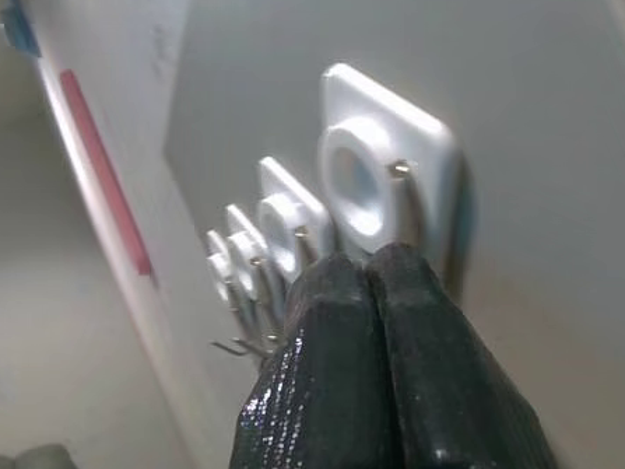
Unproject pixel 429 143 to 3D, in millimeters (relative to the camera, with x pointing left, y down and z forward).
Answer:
(-22, -16, 104)

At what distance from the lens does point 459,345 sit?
67mm

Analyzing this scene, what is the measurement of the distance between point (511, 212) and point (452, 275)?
28 millimetres

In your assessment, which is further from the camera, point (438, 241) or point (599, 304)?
point (438, 241)

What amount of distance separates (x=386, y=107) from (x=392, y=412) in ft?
0.220

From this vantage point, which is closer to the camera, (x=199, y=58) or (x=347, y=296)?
(x=347, y=296)

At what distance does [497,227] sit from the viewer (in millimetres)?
101

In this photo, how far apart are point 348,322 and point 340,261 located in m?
0.025

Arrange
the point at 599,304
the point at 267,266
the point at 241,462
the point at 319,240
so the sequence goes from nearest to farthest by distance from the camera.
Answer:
the point at 241,462 → the point at 599,304 → the point at 319,240 → the point at 267,266

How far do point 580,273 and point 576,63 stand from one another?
32mm

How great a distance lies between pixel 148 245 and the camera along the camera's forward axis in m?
0.703

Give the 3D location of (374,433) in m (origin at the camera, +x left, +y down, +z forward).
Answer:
(-0.006, 0.021, 0.058)

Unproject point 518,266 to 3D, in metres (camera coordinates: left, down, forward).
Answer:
(-0.037, 0.006, 0.099)

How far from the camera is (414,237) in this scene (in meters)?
0.117

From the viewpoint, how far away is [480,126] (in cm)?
9.6

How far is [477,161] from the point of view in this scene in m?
0.100

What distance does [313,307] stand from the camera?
7.3cm

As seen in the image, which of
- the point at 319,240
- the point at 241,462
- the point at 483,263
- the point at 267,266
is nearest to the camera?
the point at 241,462

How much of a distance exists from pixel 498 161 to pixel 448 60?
20 mm

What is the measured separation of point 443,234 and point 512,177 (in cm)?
2.3

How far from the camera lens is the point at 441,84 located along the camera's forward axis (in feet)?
0.332

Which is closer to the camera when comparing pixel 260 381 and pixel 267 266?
pixel 260 381

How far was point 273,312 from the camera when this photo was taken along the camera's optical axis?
258 mm
